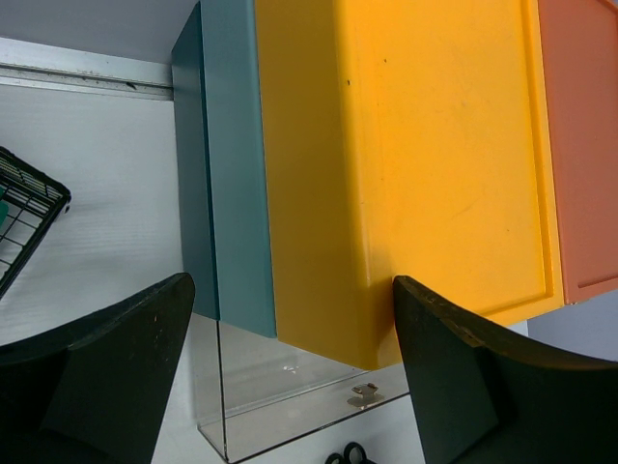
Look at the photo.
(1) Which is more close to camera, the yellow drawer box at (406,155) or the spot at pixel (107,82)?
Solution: the yellow drawer box at (406,155)
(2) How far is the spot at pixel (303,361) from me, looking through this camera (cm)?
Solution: 39.6 centimeters
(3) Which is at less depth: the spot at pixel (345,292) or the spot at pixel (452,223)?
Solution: the spot at pixel (345,292)
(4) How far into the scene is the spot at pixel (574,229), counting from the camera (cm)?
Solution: 24.6 centimeters
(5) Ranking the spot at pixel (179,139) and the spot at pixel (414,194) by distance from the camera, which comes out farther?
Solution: the spot at pixel (179,139)
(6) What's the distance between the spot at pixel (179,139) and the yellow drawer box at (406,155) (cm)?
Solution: 22.6 centimeters
